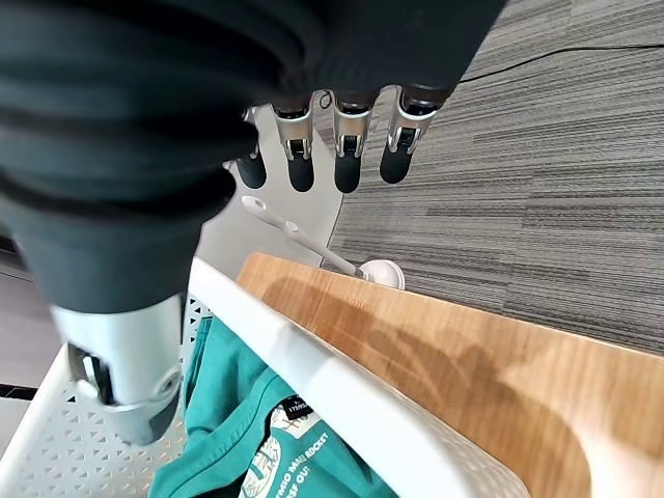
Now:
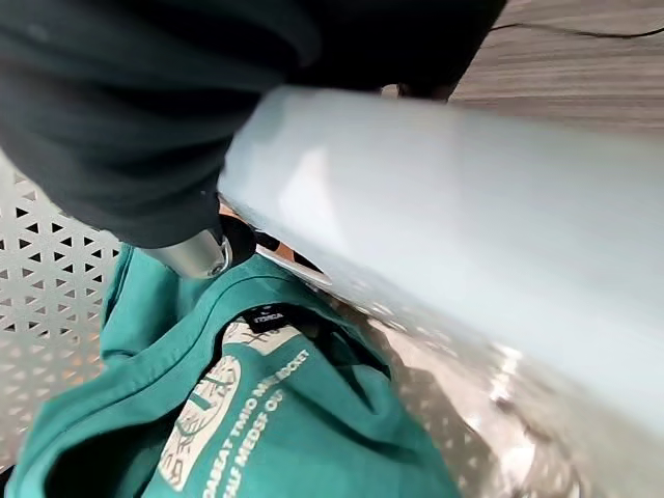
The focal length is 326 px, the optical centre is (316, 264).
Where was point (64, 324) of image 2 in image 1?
hidden
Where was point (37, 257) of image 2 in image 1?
hidden
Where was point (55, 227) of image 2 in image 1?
hidden
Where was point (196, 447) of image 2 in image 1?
out of view
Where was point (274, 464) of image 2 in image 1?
out of view
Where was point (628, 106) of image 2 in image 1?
out of view
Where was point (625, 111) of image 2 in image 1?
out of view
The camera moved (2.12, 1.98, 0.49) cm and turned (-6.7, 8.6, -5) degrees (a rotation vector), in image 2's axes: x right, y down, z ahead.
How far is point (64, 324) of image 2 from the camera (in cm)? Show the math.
In image 1: hidden, so can't triangulate
Depth ~ 22.3 cm
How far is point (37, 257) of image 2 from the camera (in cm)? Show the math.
In image 1: hidden, so can't triangulate
Depth ~ 20.7 cm
